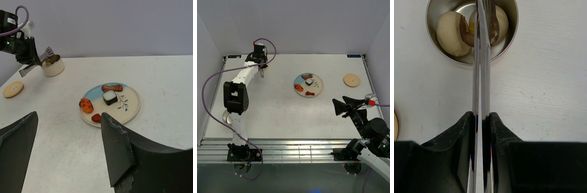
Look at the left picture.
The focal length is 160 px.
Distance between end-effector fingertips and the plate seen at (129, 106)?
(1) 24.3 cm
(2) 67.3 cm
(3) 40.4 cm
(3)
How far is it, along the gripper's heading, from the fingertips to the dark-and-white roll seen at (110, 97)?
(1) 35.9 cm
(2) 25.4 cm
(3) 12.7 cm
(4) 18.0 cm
(2)
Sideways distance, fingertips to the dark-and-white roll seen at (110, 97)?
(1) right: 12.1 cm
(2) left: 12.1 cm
(1)
